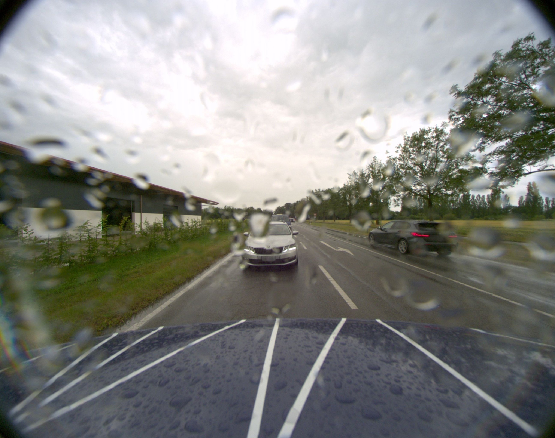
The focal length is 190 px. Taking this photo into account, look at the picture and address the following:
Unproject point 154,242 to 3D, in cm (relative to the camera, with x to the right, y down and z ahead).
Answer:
(-709, 123, 1109)

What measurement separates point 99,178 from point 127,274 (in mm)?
26311

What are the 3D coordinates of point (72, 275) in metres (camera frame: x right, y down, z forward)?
(-7.03, 1.87, 6.64)

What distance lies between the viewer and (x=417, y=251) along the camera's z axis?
6.98 metres

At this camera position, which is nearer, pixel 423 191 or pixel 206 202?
pixel 423 191

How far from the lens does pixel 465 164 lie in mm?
23556

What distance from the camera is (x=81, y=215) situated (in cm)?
2344

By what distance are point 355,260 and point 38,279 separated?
10513 mm

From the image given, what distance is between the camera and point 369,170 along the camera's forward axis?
112 ft

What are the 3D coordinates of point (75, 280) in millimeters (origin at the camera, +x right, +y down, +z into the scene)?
(-6608, 1945, 6353)

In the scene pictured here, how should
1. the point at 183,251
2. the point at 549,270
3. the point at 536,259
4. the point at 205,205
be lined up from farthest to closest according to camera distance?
the point at 205,205
the point at 183,251
the point at 536,259
the point at 549,270

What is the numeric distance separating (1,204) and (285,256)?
174 feet

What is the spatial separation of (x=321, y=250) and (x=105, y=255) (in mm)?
9525

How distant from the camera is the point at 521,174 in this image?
1328cm

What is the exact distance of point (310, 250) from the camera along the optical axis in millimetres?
9734

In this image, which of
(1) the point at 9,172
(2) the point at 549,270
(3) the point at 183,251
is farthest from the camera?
(1) the point at 9,172

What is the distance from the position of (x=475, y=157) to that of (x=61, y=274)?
33.2 metres

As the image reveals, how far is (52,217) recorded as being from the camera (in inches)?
803

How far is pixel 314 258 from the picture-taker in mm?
8052

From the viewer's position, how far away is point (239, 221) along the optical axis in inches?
1440

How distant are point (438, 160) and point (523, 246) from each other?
39.1ft

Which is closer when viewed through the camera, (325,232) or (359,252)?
(359,252)

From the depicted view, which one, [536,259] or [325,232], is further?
[325,232]
